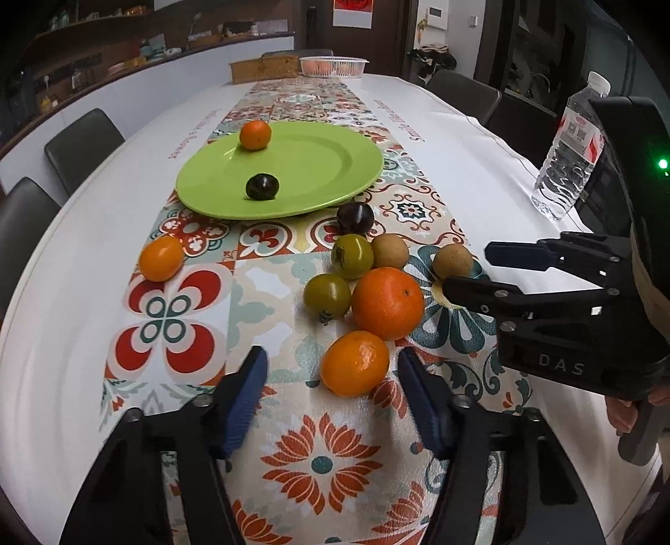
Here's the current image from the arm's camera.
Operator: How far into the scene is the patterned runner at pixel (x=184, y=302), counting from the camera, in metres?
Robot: 0.160 metres
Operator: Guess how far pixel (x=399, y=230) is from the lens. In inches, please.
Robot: 8.2 inches
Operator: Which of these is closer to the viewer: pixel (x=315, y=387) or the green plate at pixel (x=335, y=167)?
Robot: pixel (x=315, y=387)
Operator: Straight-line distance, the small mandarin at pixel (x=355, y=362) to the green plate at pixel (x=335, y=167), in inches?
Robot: 8.4 inches
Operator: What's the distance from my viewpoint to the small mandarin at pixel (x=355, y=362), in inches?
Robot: 4.5 inches
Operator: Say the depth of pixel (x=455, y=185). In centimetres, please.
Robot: 26.2 centimetres
